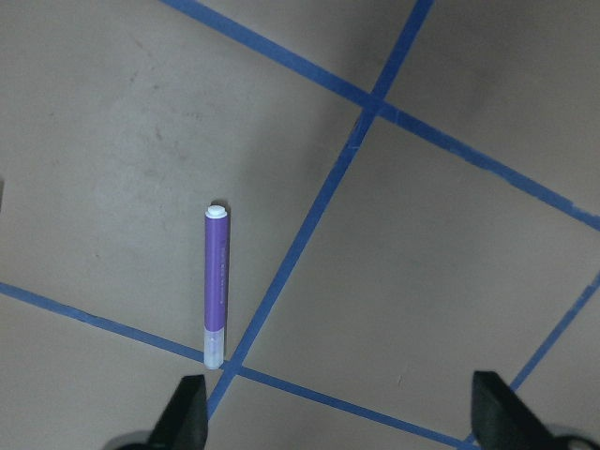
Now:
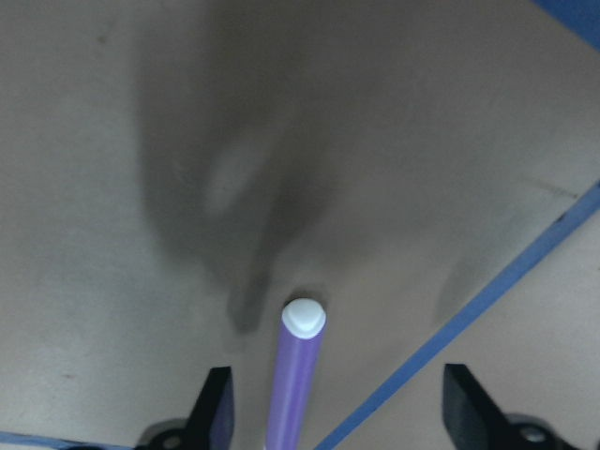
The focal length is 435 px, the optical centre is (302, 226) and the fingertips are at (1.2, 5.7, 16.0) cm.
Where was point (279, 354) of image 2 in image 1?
[207, 228]
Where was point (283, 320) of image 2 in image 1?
[205, 212]
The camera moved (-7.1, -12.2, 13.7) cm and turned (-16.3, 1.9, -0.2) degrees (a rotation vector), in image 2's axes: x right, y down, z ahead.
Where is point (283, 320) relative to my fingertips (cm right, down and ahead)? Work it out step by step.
In image 1: (205, 212)
Lens distortion: small
Without the rotation = (205, 212) rotated by (16.3, -1.9, 0.2) degrees = (184, 82)
Shift in y = 82 - 320 = -238 px
Pixels from centre = 82 - 226 = -144 px
Depth = (focal length * move down - pixels from centre * move ahead) / shift = (435 * (-12.2) - (-144) * 13.7) / (-238) = (-5307 - (-1972.8)) / (-238) = -3334.2 / (-238) = 14.0 cm
Right of the camera = (x - centre x) * depth / focal length = (283 - 302) * 14.0 / 435 = -0.6 cm
Down from the camera = (y - centre y) * depth / focal length = (320 - 226) * 14.0 / 435 = 3.0 cm
From the fingertips = (right, down, depth) - fingertips = (-0.6, 3.0, 14.0) - (1.2, 5.7, 16.0) = (-1.8, -2.7, -2.0) cm
Between the fingers? no
